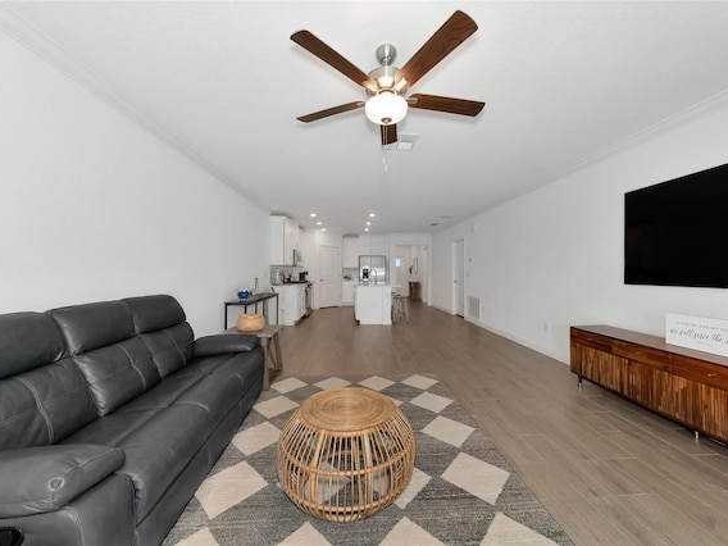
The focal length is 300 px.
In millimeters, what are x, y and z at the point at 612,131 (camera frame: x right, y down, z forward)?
(2334, -1330, 2710)

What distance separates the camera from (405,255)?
12245 mm

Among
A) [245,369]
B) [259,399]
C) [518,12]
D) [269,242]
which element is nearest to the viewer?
[518,12]

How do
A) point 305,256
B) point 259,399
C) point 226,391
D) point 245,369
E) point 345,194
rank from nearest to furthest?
point 226,391, point 245,369, point 259,399, point 345,194, point 305,256

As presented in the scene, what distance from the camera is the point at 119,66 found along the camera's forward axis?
195 cm

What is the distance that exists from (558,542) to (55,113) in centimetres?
378

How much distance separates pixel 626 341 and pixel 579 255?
143 cm

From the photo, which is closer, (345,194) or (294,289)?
(345,194)

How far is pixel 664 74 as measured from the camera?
1.94 m

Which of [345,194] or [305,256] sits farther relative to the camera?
[305,256]

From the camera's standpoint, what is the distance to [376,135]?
284cm

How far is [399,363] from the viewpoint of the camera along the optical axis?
4081 mm

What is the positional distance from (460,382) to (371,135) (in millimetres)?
2839

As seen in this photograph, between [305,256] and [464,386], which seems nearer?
[464,386]

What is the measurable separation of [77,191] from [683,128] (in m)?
4.86

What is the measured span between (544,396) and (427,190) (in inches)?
126

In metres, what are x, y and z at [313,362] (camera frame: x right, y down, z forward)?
(-0.70, 1.25, 4.17)

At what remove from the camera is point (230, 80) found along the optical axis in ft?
6.75

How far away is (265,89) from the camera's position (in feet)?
7.03

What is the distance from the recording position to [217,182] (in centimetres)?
412

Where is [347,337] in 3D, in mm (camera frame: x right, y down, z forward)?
(-295, 1233, 5623)

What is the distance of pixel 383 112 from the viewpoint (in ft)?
5.37

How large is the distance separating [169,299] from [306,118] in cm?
202
